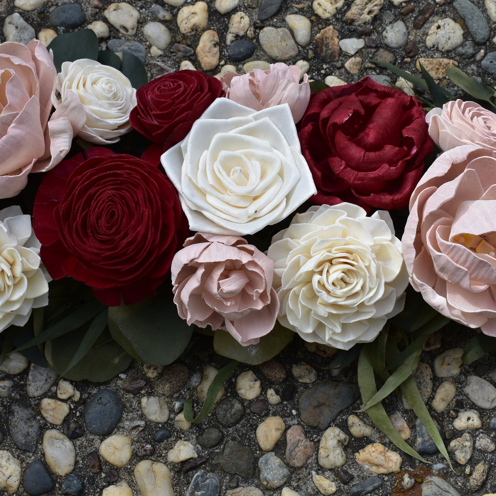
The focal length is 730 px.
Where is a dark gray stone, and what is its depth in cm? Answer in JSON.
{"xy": [326, 403], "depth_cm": 38.0}
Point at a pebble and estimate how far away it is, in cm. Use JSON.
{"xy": [24, 427], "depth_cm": 38.5}
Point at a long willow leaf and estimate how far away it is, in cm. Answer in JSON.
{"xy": [379, 408], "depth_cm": 36.9}
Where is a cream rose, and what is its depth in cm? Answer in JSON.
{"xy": [239, 169], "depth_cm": 33.5}
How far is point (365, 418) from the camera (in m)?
0.379
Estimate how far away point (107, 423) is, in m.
0.383
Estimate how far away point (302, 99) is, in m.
0.361
